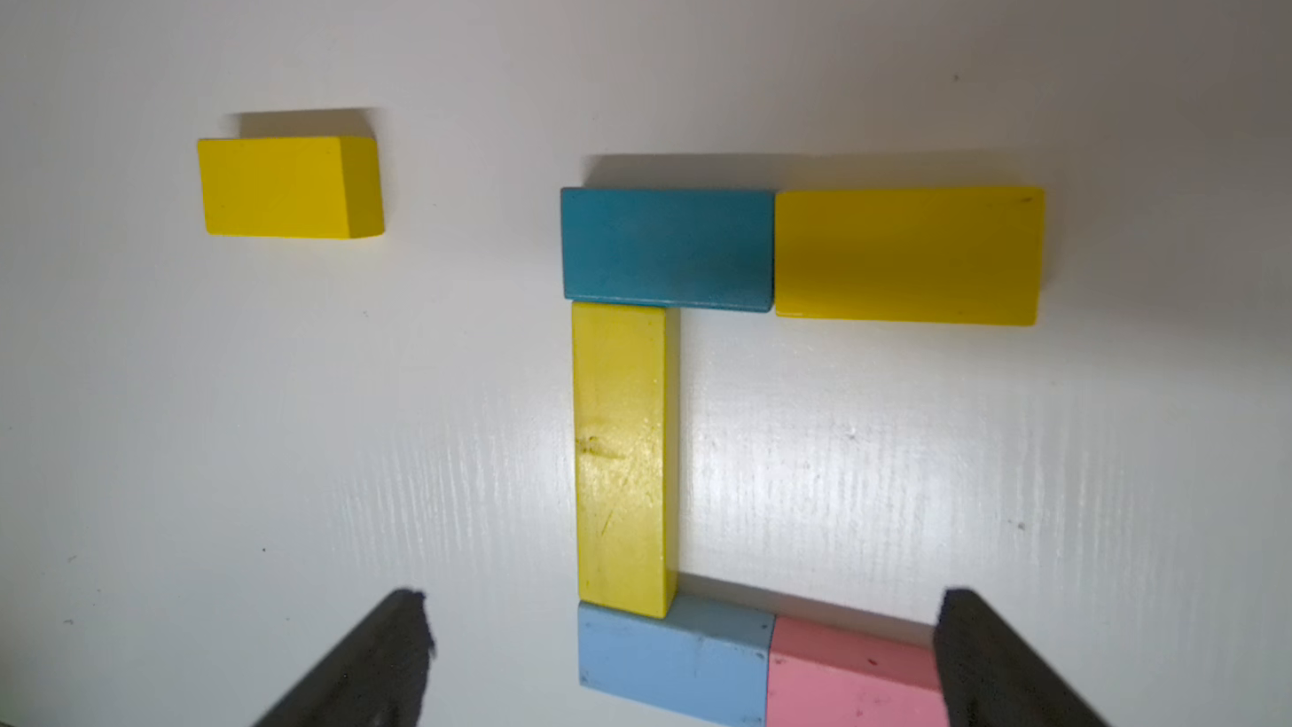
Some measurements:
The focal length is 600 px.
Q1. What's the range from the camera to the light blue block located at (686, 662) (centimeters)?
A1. From the viewpoint of this photo, the light blue block located at (686, 662) is 17.8 cm away.

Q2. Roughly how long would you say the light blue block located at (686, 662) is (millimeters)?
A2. Tip to tip, the light blue block located at (686, 662) measures about 58 mm.

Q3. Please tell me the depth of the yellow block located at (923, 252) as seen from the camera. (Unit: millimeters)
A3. From the viewpoint of this photo, the yellow block located at (923, 252) is 141 mm away.

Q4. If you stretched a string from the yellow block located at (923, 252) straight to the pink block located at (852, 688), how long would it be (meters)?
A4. Between the yellow block located at (923, 252) and the pink block located at (852, 688), the distance is 0.114 m.

